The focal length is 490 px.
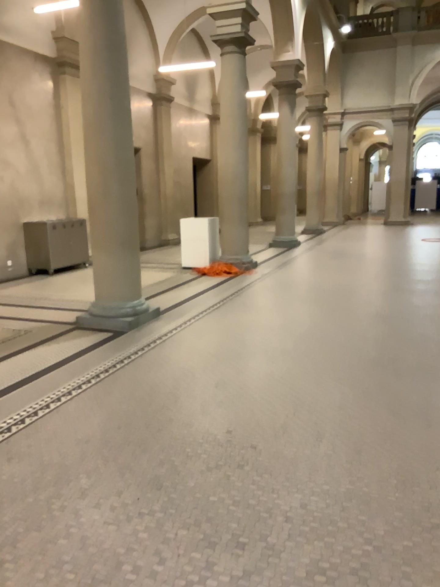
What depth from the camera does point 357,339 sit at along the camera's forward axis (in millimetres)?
4922

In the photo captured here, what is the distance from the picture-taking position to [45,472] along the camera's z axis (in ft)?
8.89

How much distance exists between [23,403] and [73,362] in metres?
0.89

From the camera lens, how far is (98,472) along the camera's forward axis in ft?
8.84

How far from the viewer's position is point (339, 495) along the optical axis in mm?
2447

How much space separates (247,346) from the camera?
4.86 metres

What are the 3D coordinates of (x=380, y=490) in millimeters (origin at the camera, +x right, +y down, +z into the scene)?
(812, 1025, 2477)

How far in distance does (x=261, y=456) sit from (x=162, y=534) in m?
0.81

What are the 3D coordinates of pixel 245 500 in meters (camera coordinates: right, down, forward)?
(0.13, 1.05, 2.43)

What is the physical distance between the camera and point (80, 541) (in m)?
2.16

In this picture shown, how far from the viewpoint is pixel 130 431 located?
125 inches

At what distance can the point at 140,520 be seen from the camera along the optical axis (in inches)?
90.3

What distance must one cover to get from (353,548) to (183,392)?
1.93 m

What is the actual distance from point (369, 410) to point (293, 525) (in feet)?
4.43

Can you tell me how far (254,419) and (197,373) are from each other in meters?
0.99

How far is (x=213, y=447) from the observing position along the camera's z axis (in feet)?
9.67

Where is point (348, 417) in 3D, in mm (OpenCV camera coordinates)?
(863, 869, 3285)
